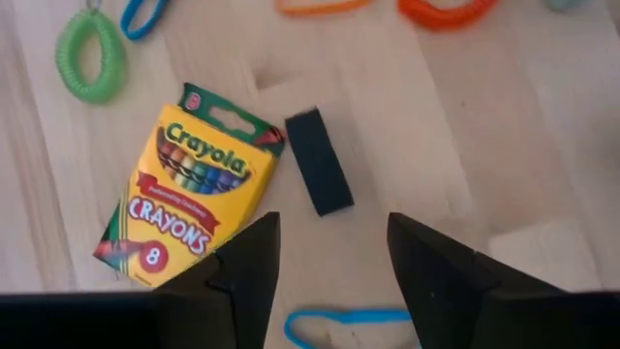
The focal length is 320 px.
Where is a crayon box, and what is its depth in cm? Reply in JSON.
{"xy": [201, 174], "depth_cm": 16.9}
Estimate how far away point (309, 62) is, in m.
0.178
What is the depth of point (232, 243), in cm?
7.9
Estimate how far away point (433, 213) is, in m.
0.166
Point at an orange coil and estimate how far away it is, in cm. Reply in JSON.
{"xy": [450, 18], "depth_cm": 16.6}
